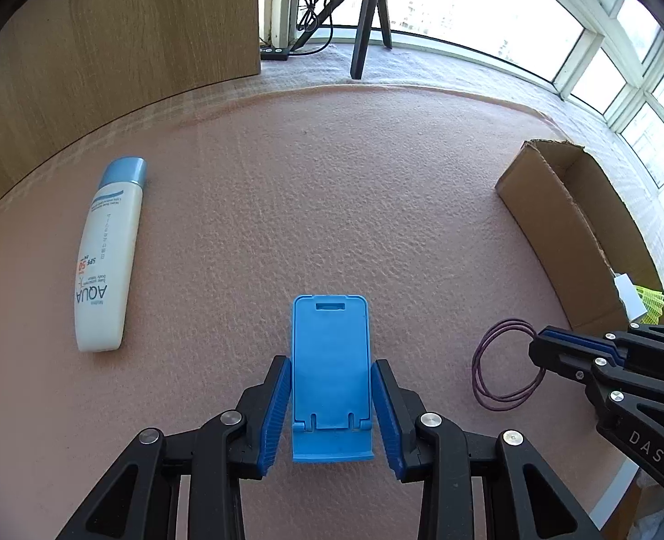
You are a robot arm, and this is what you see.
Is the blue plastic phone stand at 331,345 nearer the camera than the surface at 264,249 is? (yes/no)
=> yes
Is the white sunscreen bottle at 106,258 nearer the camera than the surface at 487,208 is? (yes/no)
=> yes
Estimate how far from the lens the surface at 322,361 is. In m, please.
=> 0.118 meters
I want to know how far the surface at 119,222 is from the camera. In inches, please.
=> 5.5 inches
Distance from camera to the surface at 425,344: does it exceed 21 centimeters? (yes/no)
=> no
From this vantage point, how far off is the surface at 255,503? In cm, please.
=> 10.4 centimeters
